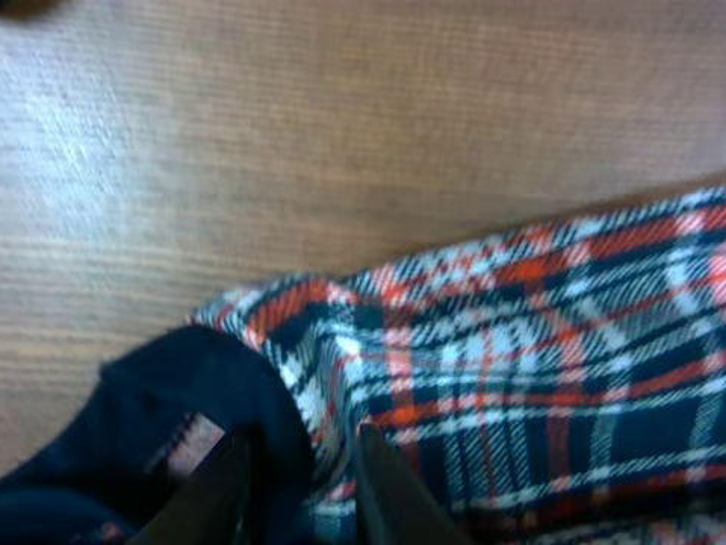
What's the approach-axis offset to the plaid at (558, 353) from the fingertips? It's 3.5 centimeters.
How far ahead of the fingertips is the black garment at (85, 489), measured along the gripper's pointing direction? I'd say 2.0 centimeters.
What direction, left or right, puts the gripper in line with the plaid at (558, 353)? Looks like right.
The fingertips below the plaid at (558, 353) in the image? Yes.
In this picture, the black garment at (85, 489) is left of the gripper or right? left
